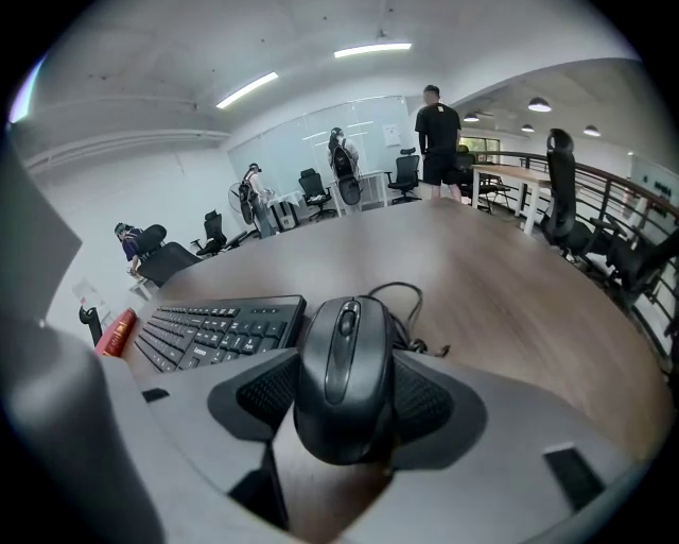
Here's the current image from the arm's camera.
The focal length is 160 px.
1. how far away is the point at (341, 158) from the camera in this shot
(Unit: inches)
77.4in
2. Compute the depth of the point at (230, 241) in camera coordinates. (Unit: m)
1.142m
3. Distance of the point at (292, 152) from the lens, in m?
3.086m
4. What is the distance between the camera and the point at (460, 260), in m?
0.200m
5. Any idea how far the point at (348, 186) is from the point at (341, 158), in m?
0.407m
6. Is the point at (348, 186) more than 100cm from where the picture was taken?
Yes
